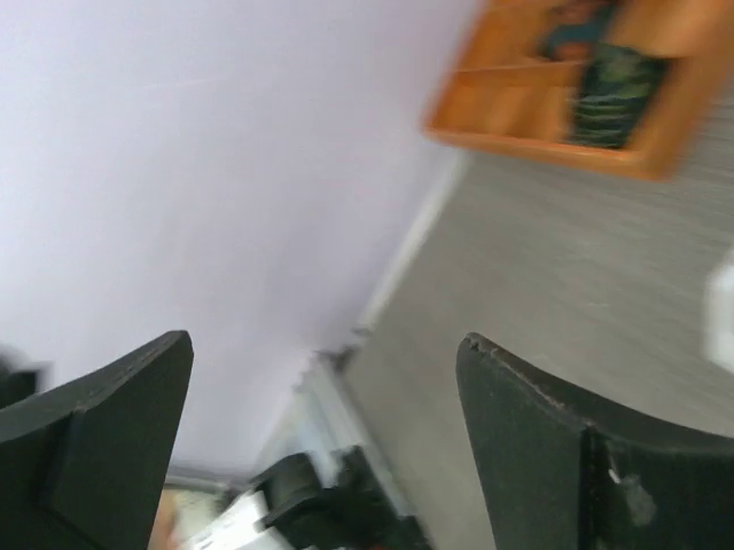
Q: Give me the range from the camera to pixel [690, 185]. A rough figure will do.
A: The camera is 42 cm from pixel [690, 185].
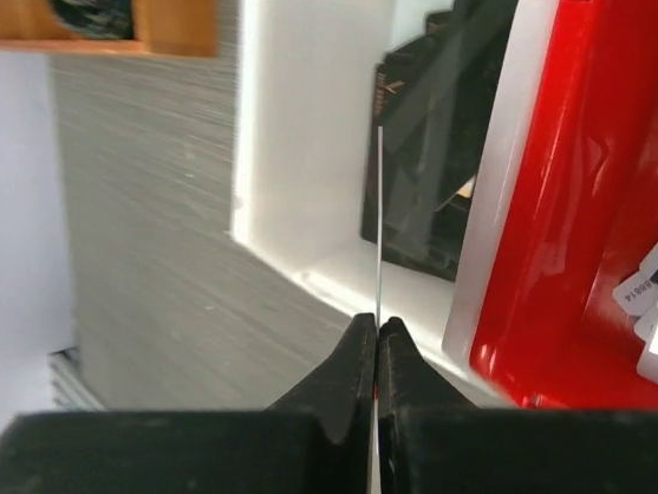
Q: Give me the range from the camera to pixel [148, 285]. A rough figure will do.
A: The camera is 47 cm from pixel [148, 285].
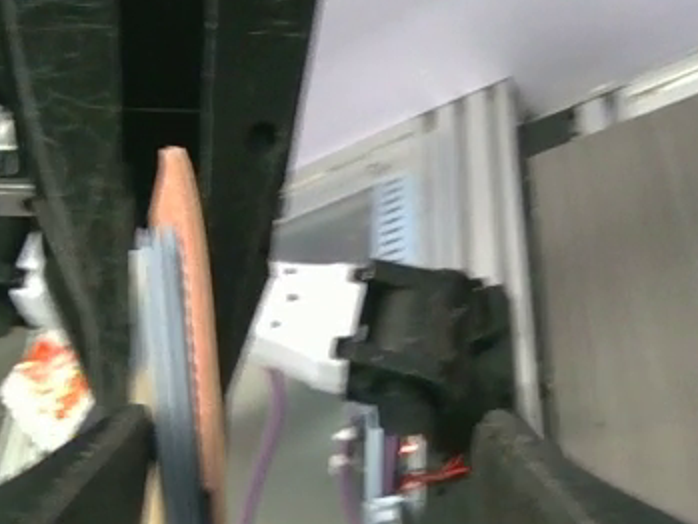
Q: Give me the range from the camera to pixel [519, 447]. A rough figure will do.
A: The camera is 12 cm from pixel [519, 447].
